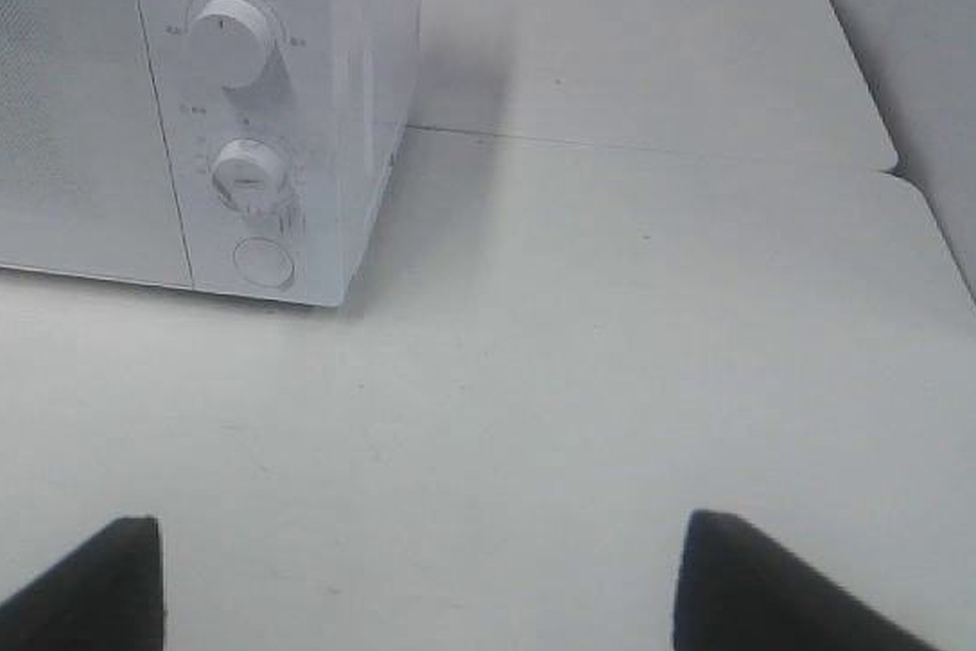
Is the gap between the fingertips and the microwave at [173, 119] smaller than 0.9 meters? Answer: Yes.
How big is the gap between the gripper tips and the round button at [264, 262] in m? Answer: Roughly 0.420 meters.
